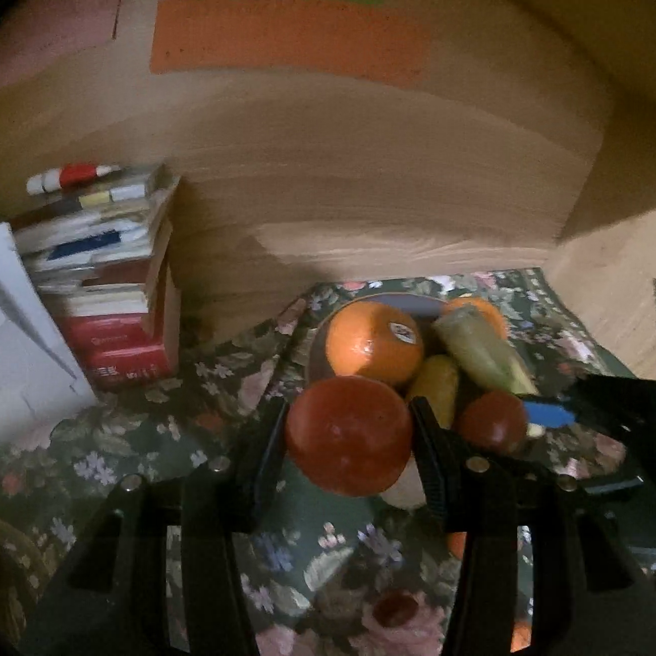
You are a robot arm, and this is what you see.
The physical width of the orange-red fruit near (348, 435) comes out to 0.04 meters.
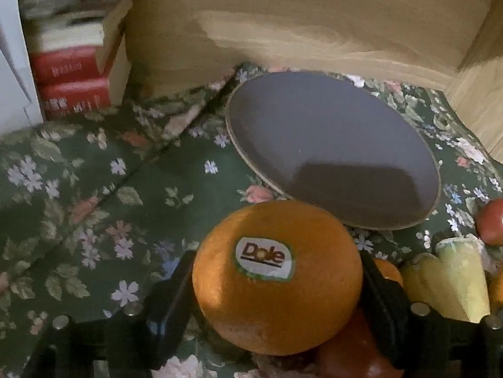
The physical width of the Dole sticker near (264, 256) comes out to 0.02 meters.
